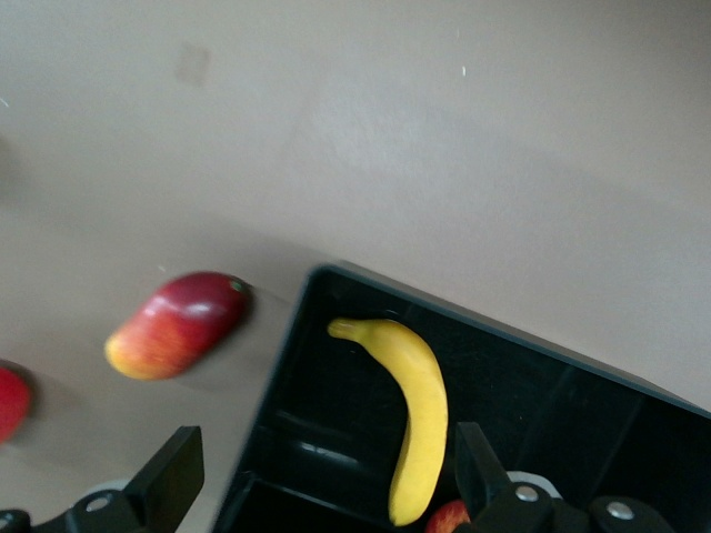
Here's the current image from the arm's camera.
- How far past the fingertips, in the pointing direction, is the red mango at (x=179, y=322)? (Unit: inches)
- 6 inches
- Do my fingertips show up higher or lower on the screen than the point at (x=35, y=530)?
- Higher
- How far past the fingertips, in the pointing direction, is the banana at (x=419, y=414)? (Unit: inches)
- 7 inches
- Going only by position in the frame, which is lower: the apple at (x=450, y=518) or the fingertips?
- The apple at (x=450, y=518)
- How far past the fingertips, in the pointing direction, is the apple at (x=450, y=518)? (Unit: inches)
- 7 inches
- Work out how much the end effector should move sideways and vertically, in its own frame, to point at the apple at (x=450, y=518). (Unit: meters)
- 0.09 meters to the right, then 0.16 meters down
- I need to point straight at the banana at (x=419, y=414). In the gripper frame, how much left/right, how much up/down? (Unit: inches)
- 2 inches to the right, then 3 inches down
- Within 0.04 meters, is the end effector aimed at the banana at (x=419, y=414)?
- No
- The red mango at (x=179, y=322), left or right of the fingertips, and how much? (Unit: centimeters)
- 12 centimeters to the left
